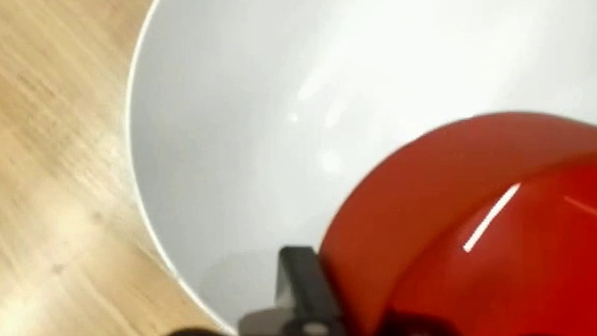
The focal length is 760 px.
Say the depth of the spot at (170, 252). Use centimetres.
25.7 cm.
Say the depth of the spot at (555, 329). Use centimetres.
19.2 cm.
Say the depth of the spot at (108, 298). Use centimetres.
33.2 cm.
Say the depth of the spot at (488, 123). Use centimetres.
16.4 cm.
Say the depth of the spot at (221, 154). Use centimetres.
29.1 cm.
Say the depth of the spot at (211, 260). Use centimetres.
27.2 cm.
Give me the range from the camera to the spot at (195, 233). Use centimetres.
27.2 cm.
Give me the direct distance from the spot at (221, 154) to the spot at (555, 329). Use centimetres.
14.2 cm.
